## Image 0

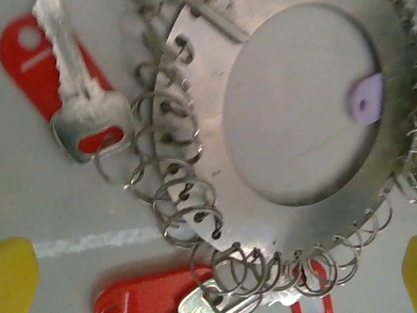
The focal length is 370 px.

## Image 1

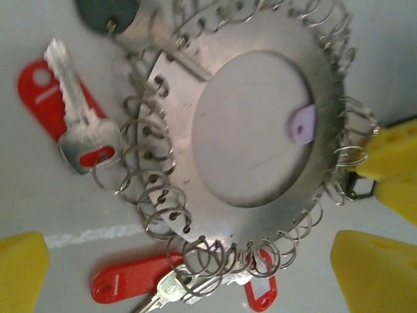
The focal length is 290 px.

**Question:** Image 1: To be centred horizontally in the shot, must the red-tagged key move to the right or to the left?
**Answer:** Right.

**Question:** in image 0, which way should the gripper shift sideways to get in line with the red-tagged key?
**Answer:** Left.

